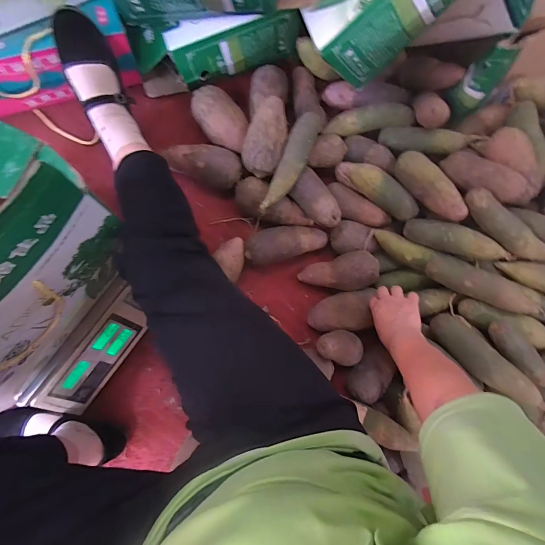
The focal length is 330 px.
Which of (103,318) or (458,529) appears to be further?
(103,318)

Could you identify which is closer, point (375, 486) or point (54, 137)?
point (375, 486)

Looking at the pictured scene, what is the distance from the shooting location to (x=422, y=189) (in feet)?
2.158

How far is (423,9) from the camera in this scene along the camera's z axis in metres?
0.514

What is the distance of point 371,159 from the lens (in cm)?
70.8

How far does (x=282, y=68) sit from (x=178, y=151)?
12.47 inches

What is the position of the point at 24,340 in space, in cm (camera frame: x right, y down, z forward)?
(-32.3, 8.8, 42.5)

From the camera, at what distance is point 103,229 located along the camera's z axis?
428 millimetres

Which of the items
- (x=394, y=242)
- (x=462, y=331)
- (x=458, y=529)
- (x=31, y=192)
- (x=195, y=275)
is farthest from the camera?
(x=394, y=242)

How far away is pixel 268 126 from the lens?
648 millimetres

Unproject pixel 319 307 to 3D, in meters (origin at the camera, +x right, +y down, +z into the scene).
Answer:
(0.103, 0.077, 0.718)

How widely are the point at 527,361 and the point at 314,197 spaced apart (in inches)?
20.25

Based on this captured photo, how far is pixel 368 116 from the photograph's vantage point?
0.738 m

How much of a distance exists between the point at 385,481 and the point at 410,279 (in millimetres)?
459

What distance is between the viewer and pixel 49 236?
1.070ft

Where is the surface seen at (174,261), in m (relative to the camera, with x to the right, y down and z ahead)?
(-0.131, -0.015, 0.435)

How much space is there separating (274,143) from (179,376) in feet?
1.549

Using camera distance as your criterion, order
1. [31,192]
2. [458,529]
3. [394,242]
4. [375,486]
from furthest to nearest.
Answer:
1. [394,242]
2. [375,486]
3. [31,192]
4. [458,529]

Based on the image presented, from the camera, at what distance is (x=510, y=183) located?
2.030 feet

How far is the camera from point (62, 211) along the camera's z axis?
0.326m

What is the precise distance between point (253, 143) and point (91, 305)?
42.5 centimetres

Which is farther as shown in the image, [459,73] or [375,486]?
[459,73]

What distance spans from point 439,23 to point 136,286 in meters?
0.723
